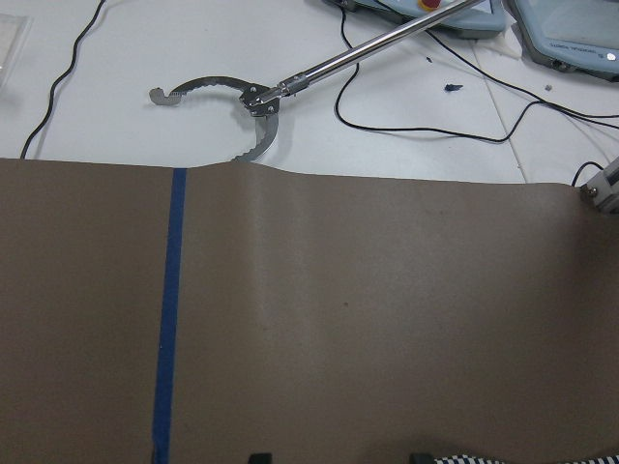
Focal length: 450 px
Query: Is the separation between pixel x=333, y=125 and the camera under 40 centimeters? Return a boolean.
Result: False
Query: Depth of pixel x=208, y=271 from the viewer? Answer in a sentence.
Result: It's about 31.6 centimeters away.
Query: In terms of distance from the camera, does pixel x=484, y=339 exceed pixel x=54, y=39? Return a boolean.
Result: False
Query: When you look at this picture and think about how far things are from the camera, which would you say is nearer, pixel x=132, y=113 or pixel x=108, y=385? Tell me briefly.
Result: Looks like pixel x=108, y=385.
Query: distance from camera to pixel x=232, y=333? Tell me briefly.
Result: Somewhere near 29.7 centimeters.
